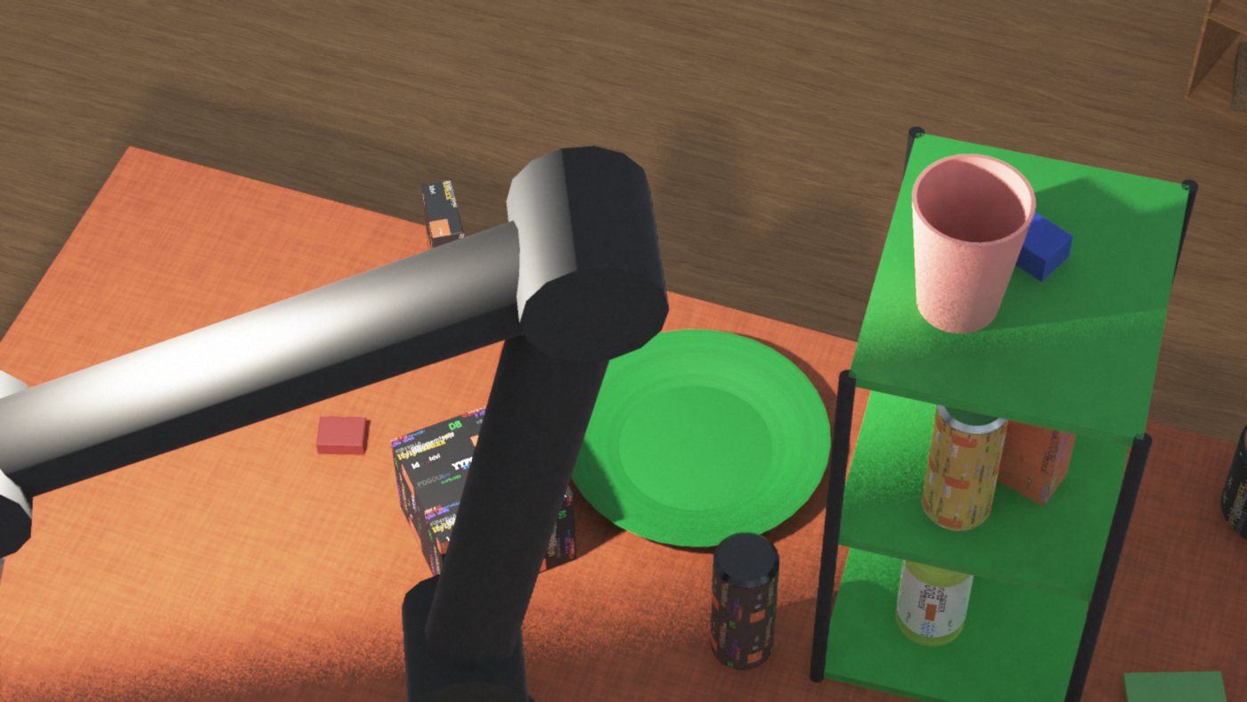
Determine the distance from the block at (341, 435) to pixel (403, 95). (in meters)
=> 1.56
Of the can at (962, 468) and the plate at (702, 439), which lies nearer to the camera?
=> can
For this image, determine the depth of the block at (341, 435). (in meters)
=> 2.14
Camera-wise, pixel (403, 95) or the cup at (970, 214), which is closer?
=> cup at (970, 214)
